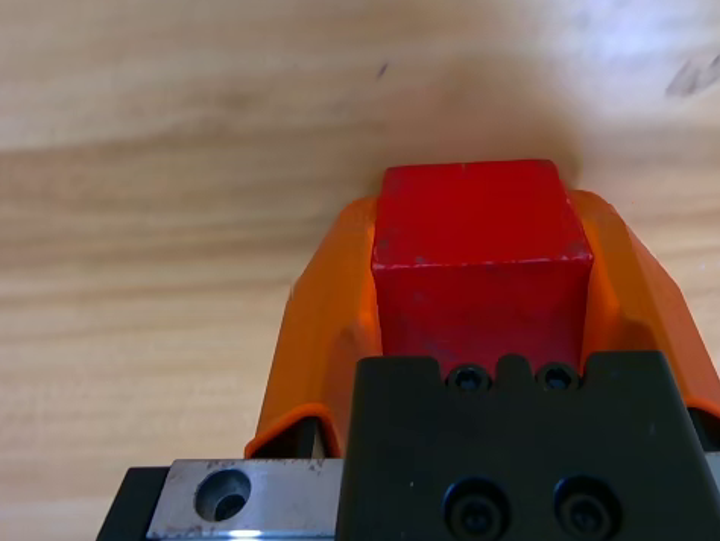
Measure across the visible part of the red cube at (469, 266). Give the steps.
Real size ≈ 4.0 cm
Opposite edges: (371, 270), (591, 263)
Apparent size = √((591 - 371)² + (270 - 263)²) = 220 px
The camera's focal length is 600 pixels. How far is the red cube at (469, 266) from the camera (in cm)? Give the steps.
Distance = focal length × real size / apparent size = 600 × 4.0 / 220 = 10.9 cm
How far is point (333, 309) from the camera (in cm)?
10.1
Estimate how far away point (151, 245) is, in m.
0.157
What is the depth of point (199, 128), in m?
0.140
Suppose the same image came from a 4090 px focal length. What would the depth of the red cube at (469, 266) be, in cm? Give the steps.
Distance = focal length × real size / apparent size = 4090 × 4.0 / 220 = 74.4 cm
